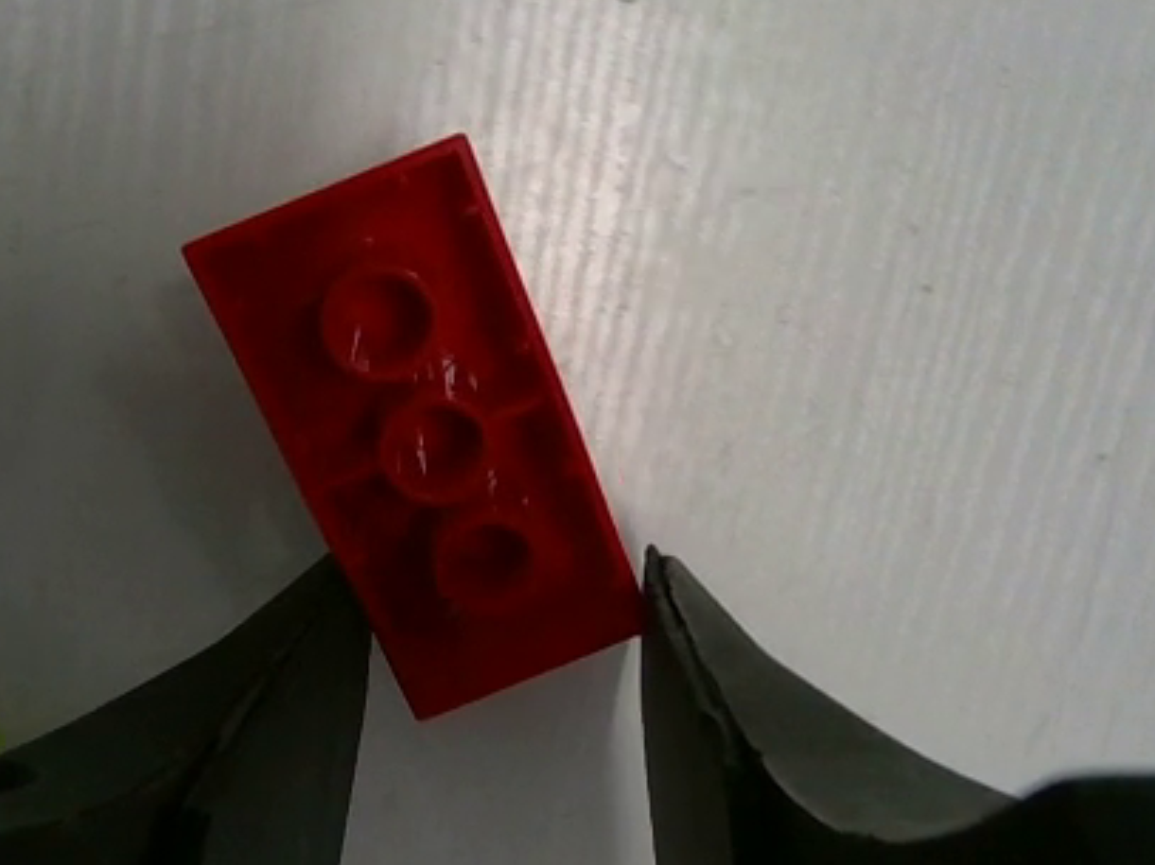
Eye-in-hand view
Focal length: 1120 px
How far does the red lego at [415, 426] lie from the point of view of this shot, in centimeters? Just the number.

12.5

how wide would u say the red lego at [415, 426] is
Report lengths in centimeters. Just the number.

3.2

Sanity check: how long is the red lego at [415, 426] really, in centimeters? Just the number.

6.2

